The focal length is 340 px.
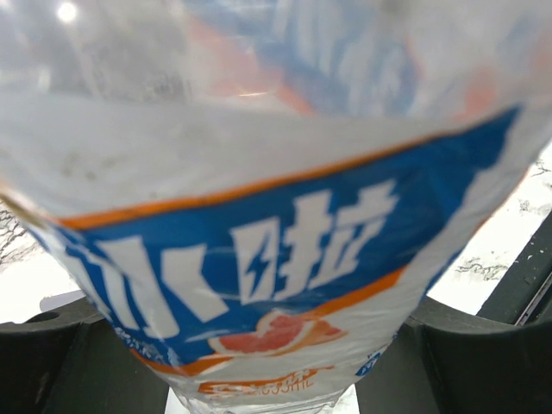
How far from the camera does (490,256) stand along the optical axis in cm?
27.2

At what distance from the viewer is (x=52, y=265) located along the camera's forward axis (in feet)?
0.860

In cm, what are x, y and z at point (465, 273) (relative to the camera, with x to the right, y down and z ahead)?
(15.0, 5.0, 26.9)

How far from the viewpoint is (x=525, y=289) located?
0.271 meters

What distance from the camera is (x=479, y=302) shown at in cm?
26.5

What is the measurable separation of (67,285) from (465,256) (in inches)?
12.45

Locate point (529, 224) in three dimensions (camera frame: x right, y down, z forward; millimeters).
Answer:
(209, 11, 278)

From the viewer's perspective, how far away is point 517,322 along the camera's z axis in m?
0.267

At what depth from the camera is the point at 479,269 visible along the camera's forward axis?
10.63 inches

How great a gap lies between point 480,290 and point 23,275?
36.0 centimetres

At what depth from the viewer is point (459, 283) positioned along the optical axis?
0.267 m

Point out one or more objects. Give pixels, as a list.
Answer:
- bottle [276, 216]

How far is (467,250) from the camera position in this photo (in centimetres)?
27.3
